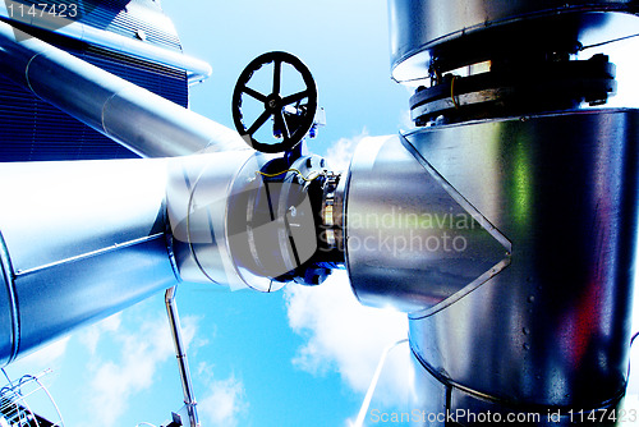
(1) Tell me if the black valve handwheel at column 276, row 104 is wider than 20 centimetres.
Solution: yes
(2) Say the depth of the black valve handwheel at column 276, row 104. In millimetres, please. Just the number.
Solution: 1430
